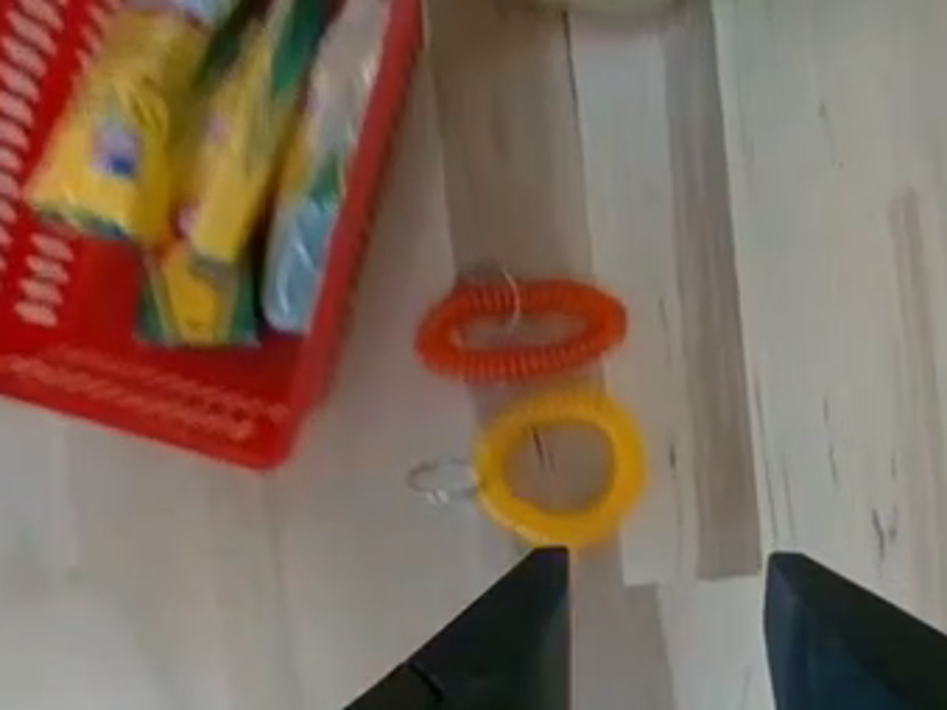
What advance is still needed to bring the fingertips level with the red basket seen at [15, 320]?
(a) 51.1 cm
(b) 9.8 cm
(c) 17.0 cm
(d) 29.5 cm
(c) 17.0 cm
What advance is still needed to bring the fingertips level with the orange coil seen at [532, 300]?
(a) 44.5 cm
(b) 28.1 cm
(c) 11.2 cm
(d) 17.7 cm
(d) 17.7 cm
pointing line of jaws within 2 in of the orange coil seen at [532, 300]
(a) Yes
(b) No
(a) Yes
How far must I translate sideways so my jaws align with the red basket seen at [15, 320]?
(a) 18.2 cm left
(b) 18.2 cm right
(a) 18.2 cm left
